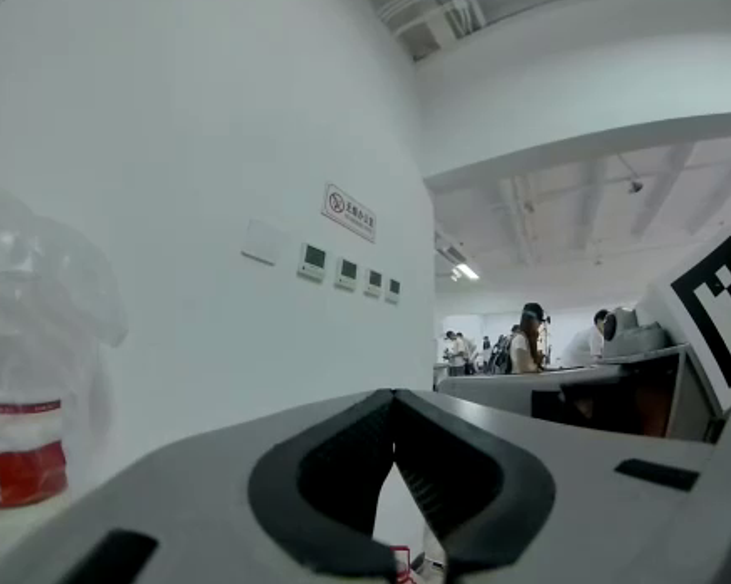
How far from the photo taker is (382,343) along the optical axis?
3.000ft

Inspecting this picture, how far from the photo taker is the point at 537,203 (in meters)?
3.271

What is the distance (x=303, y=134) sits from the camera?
666mm

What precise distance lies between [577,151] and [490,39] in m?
1.157

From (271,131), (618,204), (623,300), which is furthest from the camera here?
(623,300)

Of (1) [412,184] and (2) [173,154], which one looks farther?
(1) [412,184]

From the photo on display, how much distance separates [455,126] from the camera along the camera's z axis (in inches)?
49.19

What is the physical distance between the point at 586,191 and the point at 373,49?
3.558m

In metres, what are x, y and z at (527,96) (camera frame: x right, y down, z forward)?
(0.881, -1.067, 0.982)

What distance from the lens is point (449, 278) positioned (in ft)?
17.166

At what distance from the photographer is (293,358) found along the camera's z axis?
0.623m

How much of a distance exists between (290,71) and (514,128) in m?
1.111

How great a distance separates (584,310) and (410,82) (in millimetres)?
5098

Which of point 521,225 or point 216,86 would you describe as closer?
point 216,86

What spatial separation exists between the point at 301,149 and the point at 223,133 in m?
0.240

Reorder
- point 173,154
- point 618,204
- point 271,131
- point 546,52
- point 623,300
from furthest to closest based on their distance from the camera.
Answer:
point 623,300, point 618,204, point 546,52, point 271,131, point 173,154

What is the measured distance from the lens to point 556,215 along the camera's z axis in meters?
3.412

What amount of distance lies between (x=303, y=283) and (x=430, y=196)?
1.055 meters

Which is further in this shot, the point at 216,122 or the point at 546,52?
the point at 546,52

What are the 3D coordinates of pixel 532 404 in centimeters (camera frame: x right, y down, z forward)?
(7.6, 5.4, 9.9)

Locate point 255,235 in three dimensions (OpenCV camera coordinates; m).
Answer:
(-0.257, -0.128, 0.555)

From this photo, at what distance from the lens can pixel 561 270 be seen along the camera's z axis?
14.107ft

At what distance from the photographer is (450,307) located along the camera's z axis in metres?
5.193
